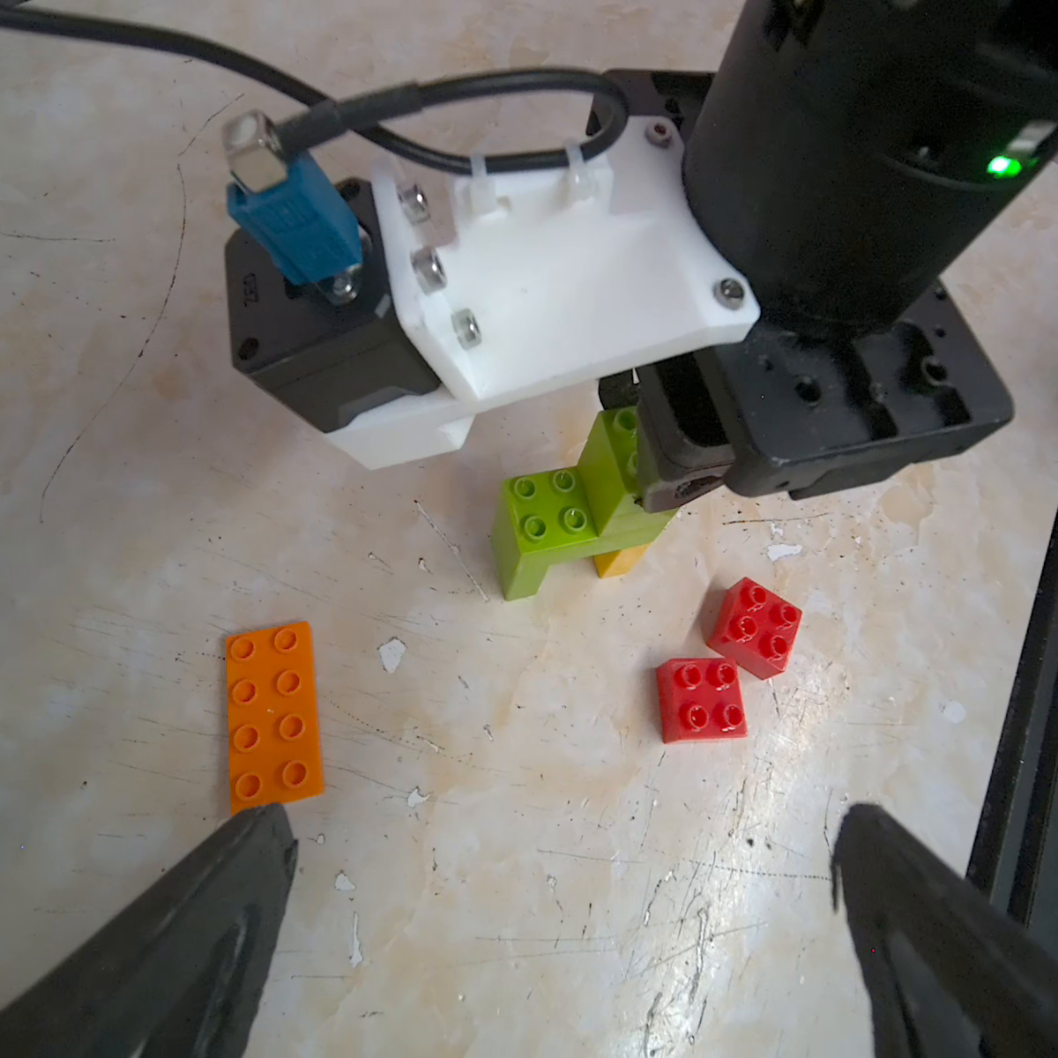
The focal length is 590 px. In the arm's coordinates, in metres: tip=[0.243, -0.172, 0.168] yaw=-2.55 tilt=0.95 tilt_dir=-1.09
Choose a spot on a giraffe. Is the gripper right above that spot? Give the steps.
Giraffe: pixel (542, 518)
Going straight down, the gripper lands at: (491, 832)
Gap right in the picture ≈ 0.012 m
Gap up in the picture ≈ 0.103 m
Picture right, in the arm's axes = (cos(yaw), sin(yaw)) = (cos(-2.55), sin(-2.55)) = (-0.830, -0.558)
Picture up, in the arm's axes = (-sin(yaw), cos(yaw)) = (0.558, -0.830)
Move = gap right × picture right + gap up × picture up = 0.012 × (-0.830, -0.558) + 0.103 × (0.558, -0.830) = (0.048, -0.092) m
Target = tip + move = (0.243, -0.172) + (0.048, -0.092) = (0.291, -0.264) m
Length of the move = √(0.048² + (-0.092)²) = 0.104 m
Lined up (within 0.02 m)? 0.104 ≥ 0.02, so no
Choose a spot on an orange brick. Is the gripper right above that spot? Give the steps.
Orange brick: pixel (273, 714)
Going straight down, the gripper lands at: (491, 832)
Gap right in the picture ≈ -0.088 m
Gap up in the picture ≈ 0.038 m
Picture right, in the arm's axes = (cos(yaw), sin(yaw)) = (cos(-2.55), sin(-2.55)) = (-0.830, -0.558)
Picture up, in the arm's axes = (-sin(yaw), cos(yaw)) = (0.558, -0.830)
Move = gap right × picture right + gap up × picture up = -0.088 × (-0.830, -0.558) + 0.038 × (0.558, -0.830) = (0.094, 0.018) m
Target = tip + move = (0.243, -0.172) + (0.094, 0.018) = (0.337, -0.154) m
Length of the move = √(0.094² + 0.018²) = 0.096 m
Lined up (within 0.02 m)? 0.096 ≥ 0.02, so no
